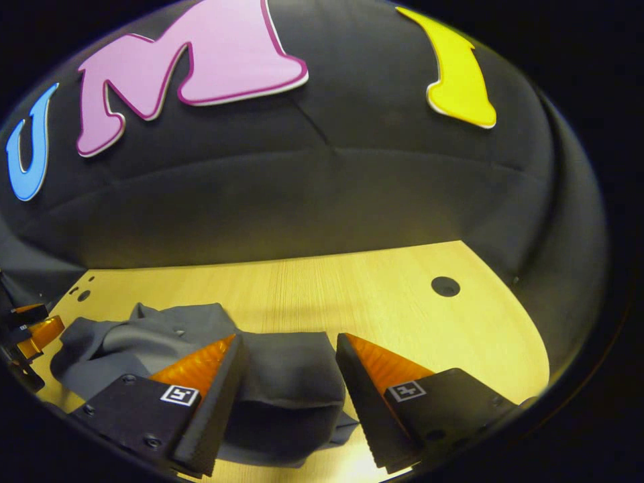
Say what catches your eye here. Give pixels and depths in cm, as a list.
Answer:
- table (376, 295): 31.5 cm

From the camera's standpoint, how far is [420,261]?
0.380m

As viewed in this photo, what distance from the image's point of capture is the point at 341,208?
1.089 ft

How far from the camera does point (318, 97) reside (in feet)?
0.667

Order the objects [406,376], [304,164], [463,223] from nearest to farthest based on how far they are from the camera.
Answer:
1. [406,376]
2. [304,164]
3. [463,223]

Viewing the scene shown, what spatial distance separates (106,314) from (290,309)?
0.407 m

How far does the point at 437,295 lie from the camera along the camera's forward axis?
298 millimetres

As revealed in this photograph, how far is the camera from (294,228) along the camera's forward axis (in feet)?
1.154

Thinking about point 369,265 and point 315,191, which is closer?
point 315,191

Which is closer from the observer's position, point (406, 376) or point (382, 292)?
point (406, 376)

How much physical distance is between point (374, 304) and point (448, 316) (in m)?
0.118

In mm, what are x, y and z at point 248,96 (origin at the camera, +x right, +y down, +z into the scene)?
(-73, -191, 184)

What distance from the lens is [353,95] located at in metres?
0.206

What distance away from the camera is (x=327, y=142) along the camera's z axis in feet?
0.819

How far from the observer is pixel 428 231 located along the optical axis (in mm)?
397

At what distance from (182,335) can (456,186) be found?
1.716 feet

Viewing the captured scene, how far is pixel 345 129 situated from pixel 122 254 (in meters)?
0.538

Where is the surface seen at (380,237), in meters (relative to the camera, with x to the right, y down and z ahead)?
(0.109, -0.008, 0.393)
